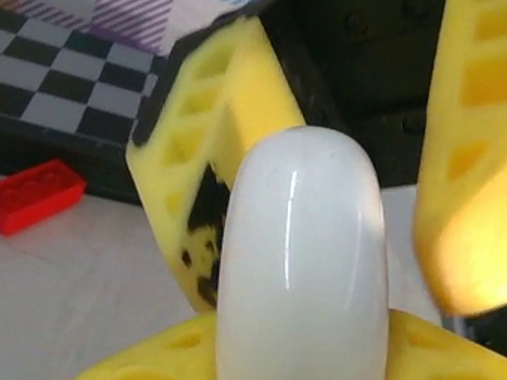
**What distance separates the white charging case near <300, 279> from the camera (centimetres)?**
approximately 6.4 cm

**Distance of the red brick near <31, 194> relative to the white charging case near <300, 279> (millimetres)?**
approximately 387 mm

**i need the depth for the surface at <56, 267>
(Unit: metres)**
approximately 0.405 m

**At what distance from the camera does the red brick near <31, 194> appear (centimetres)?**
approximately 41.7 cm

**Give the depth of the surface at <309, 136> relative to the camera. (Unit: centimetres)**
approximately 7.5 cm

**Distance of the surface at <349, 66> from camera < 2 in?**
no

